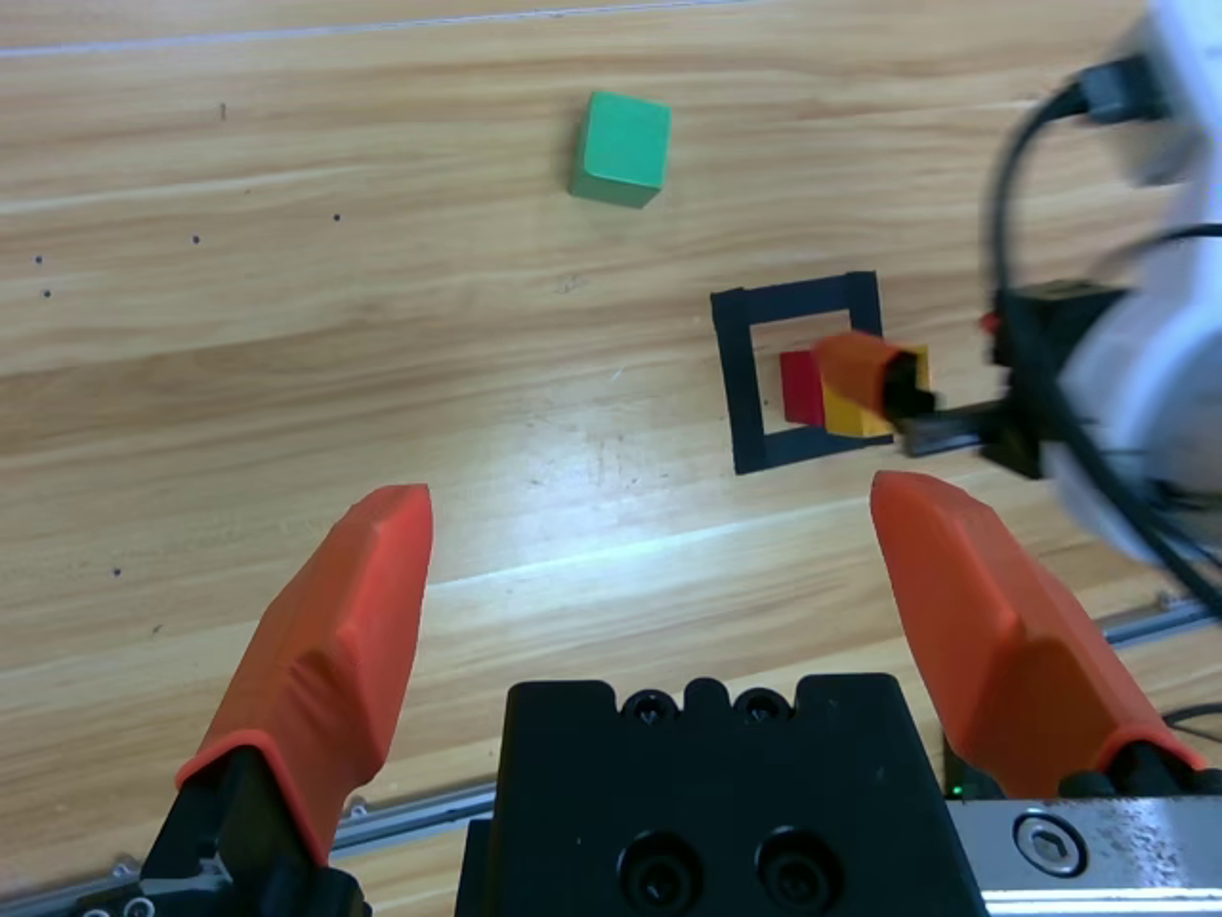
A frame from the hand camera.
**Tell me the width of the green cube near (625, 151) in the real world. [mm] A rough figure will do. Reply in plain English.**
Around 46 mm, I'd say.

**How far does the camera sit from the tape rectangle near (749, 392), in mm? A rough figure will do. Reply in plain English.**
Somewhere near 427 mm.

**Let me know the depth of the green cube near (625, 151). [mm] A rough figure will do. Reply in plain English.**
Maybe 360 mm.

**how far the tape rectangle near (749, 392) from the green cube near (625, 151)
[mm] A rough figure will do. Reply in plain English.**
Around 147 mm.

